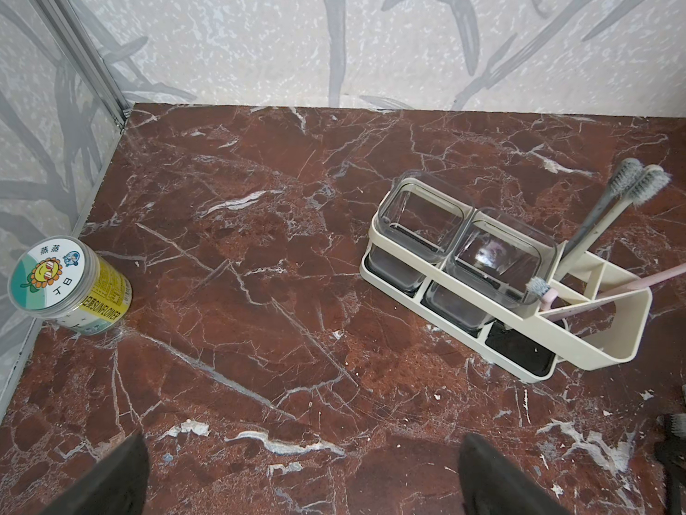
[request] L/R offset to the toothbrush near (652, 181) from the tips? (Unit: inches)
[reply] right: 9.3
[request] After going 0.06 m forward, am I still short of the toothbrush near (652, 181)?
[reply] Yes.
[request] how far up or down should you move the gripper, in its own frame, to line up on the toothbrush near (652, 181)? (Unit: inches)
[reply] up: 1.8
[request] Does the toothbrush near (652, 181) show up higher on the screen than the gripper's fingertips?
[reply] Yes.
